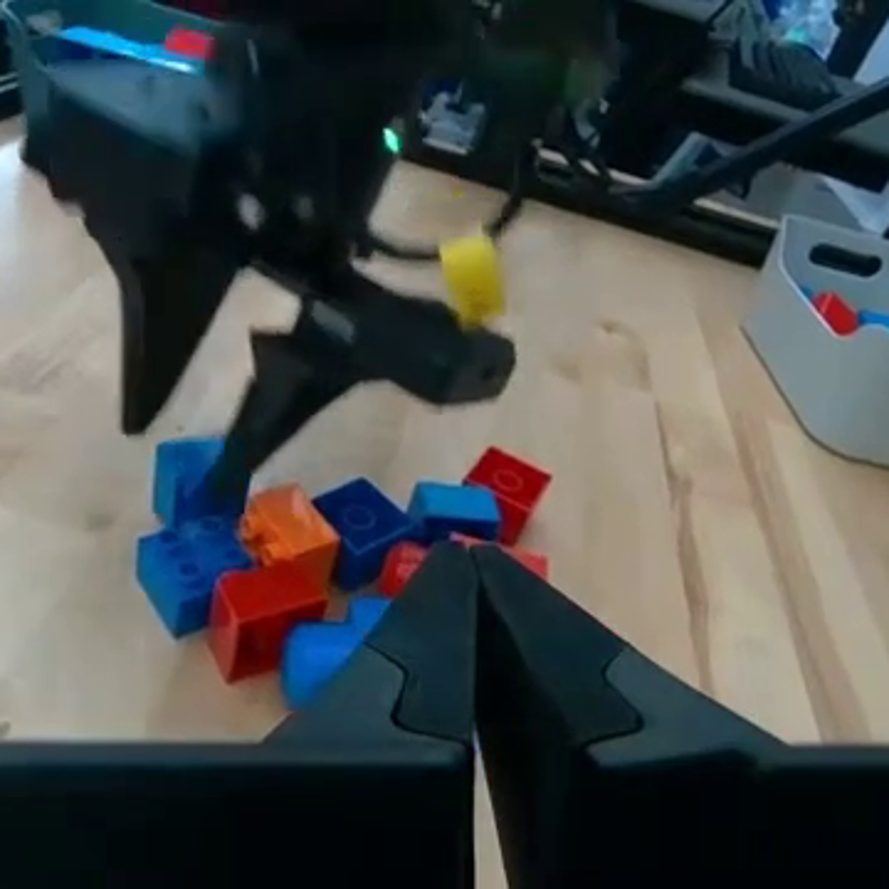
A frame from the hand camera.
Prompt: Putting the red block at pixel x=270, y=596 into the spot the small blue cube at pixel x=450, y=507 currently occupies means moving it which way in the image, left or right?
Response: right

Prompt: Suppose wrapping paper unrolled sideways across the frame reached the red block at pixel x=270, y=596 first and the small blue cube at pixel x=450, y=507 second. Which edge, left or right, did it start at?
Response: left

